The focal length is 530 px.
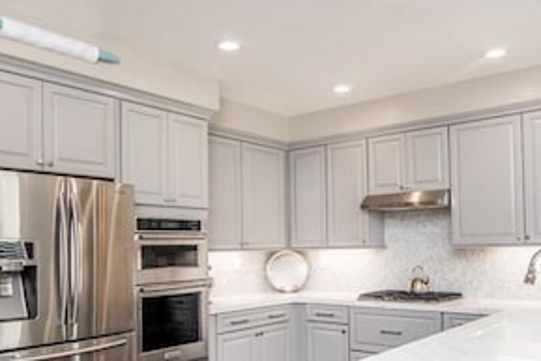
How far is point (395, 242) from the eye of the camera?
4.73m

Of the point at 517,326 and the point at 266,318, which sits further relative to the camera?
the point at 266,318

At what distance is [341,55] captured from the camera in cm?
365

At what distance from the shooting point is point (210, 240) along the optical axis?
434cm

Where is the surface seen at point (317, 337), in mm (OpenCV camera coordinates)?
(407, 1357, 4354)

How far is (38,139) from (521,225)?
10.6ft

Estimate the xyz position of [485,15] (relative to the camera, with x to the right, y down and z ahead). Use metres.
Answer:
(1.19, -0.88, 3.00)

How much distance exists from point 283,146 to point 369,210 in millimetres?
1105

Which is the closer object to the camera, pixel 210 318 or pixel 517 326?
pixel 517 326

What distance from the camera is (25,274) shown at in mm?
2688

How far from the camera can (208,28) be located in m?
3.24

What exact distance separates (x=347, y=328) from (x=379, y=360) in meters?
2.41

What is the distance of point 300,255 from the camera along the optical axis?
5.24 m

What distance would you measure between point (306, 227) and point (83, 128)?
2326mm

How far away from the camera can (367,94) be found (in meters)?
4.57

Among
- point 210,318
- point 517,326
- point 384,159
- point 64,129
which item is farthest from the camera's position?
point 384,159

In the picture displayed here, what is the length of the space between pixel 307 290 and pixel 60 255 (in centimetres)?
289

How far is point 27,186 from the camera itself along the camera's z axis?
2725 millimetres

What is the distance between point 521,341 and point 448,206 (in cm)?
208

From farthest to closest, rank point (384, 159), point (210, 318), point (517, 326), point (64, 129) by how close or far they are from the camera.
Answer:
point (384, 159)
point (210, 318)
point (64, 129)
point (517, 326)

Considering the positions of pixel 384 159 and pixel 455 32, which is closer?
pixel 455 32

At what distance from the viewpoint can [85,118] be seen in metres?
3.29

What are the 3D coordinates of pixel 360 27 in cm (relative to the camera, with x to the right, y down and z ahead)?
(53, -86, 319)
